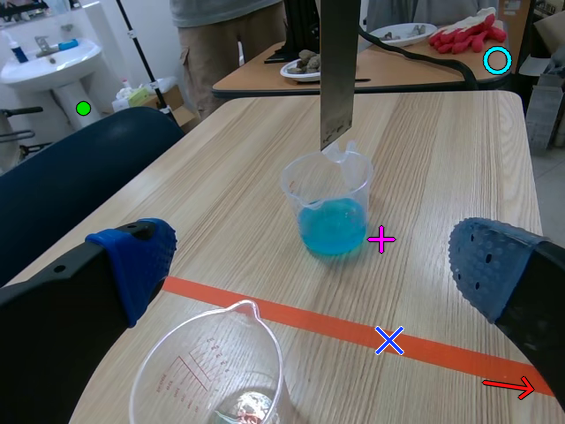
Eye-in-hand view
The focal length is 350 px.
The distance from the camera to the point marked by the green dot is 215 cm.
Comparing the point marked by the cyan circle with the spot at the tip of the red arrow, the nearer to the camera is the spot at the tip of the red arrow.
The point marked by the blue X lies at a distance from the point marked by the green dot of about 243 cm.
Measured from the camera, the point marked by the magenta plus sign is 38 cm away.
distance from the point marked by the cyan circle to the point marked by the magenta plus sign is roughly 57 cm
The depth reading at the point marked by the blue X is 29 cm.
